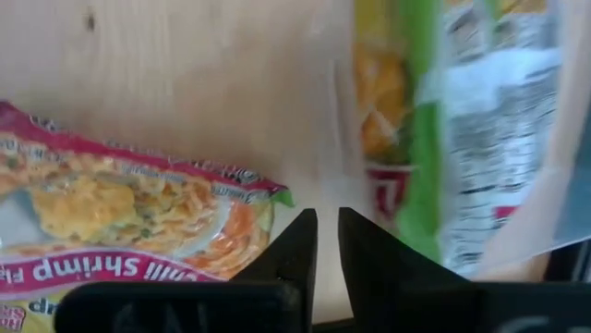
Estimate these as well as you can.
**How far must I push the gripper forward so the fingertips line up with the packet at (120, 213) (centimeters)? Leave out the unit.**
2.0

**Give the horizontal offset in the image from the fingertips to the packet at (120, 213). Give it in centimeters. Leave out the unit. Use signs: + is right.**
-8.8

